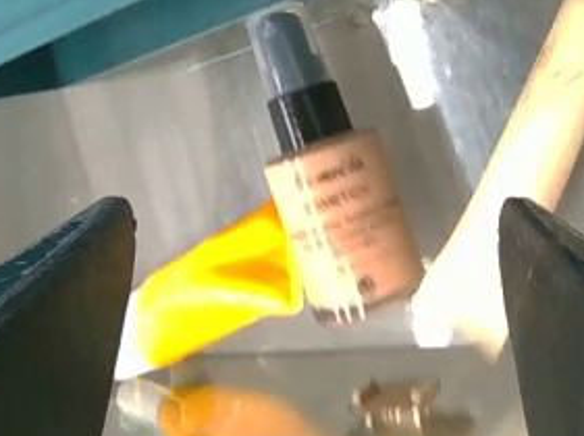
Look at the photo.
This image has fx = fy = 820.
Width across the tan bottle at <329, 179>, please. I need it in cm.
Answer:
It's about 3.6 centimeters across.
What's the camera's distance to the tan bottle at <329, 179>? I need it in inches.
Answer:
About 9.6 inches.
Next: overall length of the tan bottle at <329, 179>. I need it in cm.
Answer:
Looks like 9.7 centimeters.
